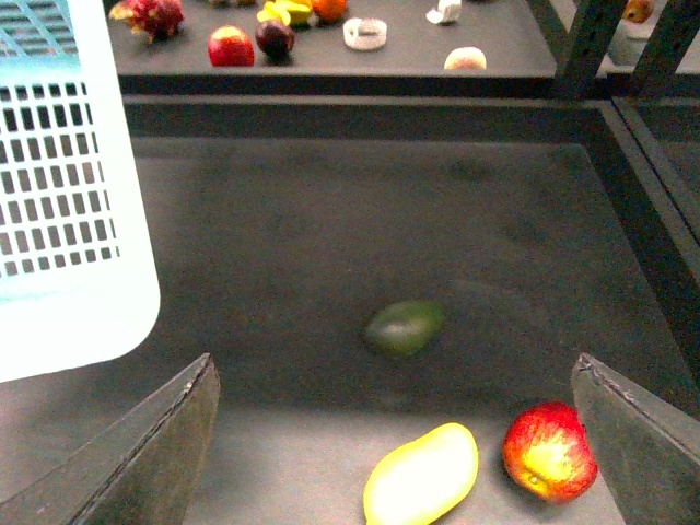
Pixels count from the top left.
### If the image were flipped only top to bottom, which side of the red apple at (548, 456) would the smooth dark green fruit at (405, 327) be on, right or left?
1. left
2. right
1

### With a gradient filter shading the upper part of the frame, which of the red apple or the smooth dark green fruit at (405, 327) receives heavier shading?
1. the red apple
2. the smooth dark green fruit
2

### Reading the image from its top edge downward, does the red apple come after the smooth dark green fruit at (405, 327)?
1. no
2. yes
2

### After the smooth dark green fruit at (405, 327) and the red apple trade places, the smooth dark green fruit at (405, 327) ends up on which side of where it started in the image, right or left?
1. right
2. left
1

